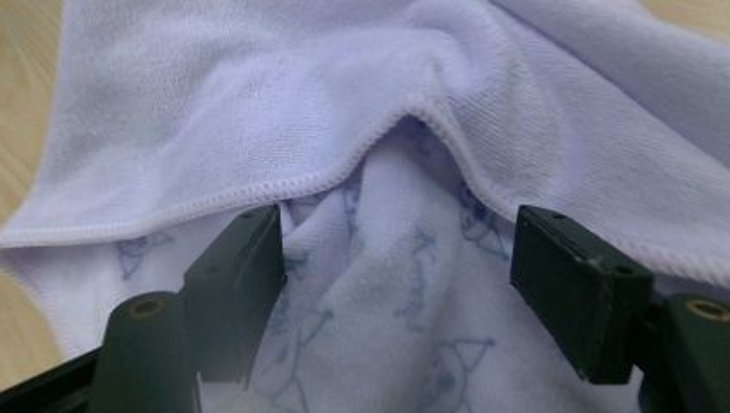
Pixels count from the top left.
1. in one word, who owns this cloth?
unknown
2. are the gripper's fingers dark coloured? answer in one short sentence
yes, the gripper's fingers are dark.
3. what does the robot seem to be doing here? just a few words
handling or folding a cloth
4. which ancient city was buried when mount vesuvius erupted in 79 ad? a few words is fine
pompeii, along with herculaneum
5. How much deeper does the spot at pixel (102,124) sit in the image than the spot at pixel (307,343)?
6.6 cm
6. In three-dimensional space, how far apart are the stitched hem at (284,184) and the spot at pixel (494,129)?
7.1 cm
